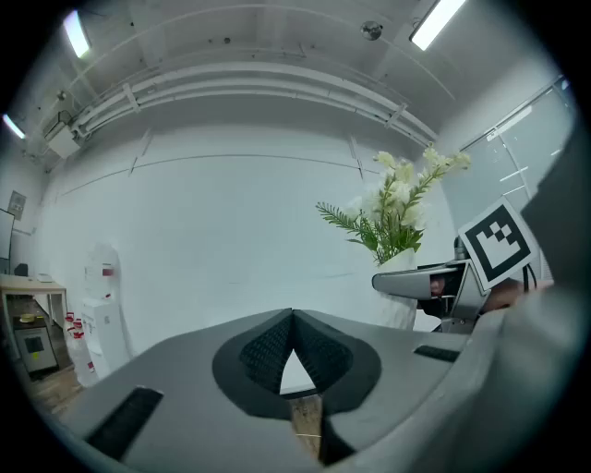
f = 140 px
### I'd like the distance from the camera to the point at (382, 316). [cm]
Approx. 16.1 cm

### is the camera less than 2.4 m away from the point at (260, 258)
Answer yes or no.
Yes

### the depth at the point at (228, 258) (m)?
Approx. 1.045 m

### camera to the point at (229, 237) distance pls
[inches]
Approx. 42.6 in

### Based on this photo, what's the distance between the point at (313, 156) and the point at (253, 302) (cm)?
Approx. 158.1 cm

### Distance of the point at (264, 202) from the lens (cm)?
Approx. 121.1 cm

